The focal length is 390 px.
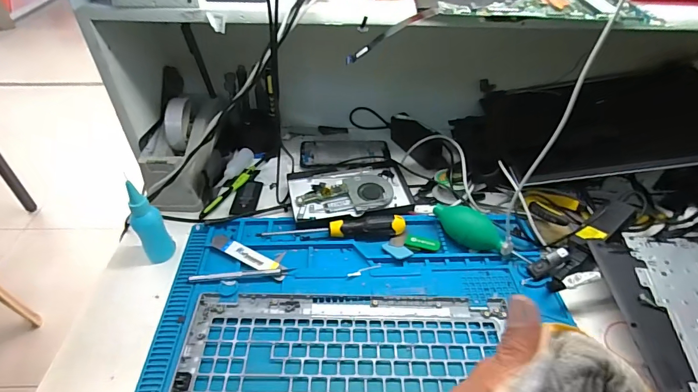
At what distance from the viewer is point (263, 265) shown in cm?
49.5

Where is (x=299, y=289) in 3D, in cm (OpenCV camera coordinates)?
(-6.1, 11.4, 47.4)

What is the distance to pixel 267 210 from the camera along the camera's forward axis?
58.5cm

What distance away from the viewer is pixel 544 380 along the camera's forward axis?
0.20 metres

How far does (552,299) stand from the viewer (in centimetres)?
47.9

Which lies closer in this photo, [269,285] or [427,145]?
[269,285]

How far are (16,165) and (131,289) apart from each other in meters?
2.21

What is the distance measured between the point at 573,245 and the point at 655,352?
0.15 m

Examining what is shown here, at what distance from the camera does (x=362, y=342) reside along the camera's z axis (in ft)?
1.41

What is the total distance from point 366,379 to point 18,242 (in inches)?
60.97

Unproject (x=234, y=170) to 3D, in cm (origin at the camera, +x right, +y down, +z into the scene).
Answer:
(-18.6, -4.1, 62.7)

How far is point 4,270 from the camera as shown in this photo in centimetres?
134.5

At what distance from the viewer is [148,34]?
0.62m

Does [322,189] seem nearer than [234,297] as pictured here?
No

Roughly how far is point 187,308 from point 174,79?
1.240 feet

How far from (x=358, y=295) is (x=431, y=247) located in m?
0.13

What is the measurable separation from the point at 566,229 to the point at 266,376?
432mm

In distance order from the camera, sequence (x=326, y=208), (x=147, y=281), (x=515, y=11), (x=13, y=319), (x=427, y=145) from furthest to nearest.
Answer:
1. (x=13, y=319)
2. (x=427, y=145)
3. (x=326, y=208)
4. (x=147, y=281)
5. (x=515, y=11)

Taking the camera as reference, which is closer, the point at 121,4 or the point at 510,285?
the point at 121,4

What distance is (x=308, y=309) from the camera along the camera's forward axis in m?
0.45

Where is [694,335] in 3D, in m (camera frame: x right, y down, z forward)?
(0.355, 0.143, 0.398)

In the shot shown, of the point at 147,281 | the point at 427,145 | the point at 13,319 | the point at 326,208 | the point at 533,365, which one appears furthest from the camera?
the point at 13,319

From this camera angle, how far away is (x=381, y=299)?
461mm
